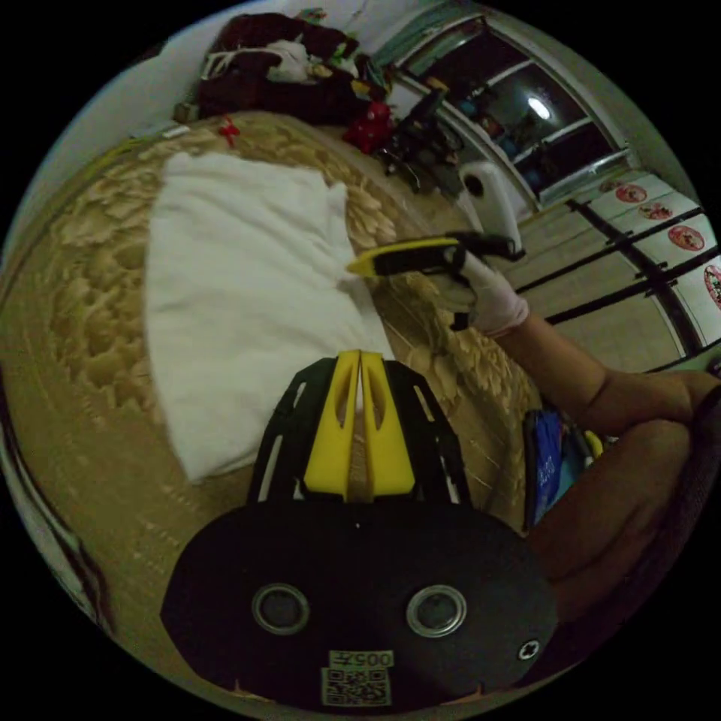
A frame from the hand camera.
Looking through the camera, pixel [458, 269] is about 27.3 centimeters away.
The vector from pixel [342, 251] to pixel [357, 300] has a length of 10.7 centimeters.
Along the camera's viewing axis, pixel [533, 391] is 84.9 centimeters out.
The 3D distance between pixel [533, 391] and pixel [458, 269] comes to 95.0 centimeters.
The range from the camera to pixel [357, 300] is 36.3 centimeters.
